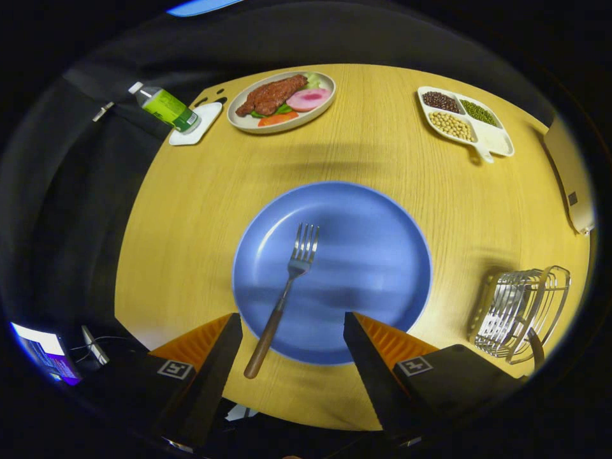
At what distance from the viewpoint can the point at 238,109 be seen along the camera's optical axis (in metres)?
0.314

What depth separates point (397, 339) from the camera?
3.74 inches

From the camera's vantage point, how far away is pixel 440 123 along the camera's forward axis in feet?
0.702

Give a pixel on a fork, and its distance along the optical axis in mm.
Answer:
(286, 292), 207 mm

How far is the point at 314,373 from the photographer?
0.578 ft

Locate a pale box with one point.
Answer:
(570, 172)

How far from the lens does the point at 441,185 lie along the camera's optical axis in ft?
0.665

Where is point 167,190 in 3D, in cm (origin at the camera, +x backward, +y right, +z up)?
(-33.3, -26.4, 8.9)

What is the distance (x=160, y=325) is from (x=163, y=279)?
0.318 feet

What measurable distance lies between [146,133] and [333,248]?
91.8 centimetres

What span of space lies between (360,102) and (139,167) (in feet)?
2.781

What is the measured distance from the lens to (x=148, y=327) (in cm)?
26.2

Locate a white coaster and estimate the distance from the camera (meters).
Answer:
[207,116], 0.370 meters

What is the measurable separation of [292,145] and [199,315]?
30.4cm

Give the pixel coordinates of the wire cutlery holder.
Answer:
[522, 313]

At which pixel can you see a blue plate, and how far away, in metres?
[377,268], 0.193 metres

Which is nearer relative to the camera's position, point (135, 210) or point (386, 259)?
point (386, 259)

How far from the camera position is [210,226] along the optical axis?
0.888 feet

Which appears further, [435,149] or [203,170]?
[203,170]

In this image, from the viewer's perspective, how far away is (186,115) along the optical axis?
328 millimetres

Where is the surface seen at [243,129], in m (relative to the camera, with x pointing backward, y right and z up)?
(-0.294, -0.098, 0.188)

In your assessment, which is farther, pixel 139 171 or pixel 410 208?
pixel 139 171
